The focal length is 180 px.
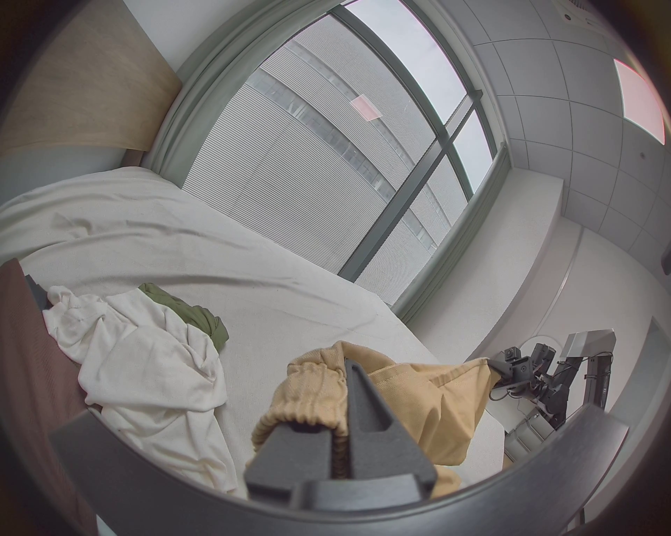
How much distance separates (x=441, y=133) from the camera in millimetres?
1308

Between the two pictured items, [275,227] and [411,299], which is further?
[411,299]

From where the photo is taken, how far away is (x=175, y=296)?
267 mm

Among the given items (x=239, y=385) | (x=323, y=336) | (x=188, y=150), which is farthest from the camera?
(x=188, y=150)

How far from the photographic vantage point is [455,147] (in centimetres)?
138.2

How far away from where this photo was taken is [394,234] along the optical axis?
1.499 meters

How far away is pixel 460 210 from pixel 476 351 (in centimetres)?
156.9

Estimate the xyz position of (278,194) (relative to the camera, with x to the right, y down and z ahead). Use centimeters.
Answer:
(-35.4, -46.1, 106.6)

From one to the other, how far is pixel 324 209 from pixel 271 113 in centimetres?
70.9

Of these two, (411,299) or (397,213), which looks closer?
(397,213)

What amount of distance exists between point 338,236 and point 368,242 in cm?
26.5

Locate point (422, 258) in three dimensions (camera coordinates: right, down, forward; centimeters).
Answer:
(92.5, -10.0, 179.0)

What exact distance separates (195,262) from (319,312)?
421 millimetres

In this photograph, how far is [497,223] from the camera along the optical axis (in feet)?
5.402

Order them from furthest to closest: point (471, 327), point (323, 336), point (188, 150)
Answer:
point (471, 327) > point (188, 150) > point (323, 336)

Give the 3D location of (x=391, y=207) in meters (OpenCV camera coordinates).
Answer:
(0.476, -0.507, 1.428)

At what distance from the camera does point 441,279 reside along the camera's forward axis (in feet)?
6.137

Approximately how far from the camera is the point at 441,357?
161.9 centimetres

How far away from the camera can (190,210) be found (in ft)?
1.988

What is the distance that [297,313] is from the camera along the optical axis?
1.728 feet

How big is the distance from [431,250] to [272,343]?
189.5cm

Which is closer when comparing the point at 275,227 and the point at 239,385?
the point at 239,385

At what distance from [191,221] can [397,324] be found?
129.7 cm
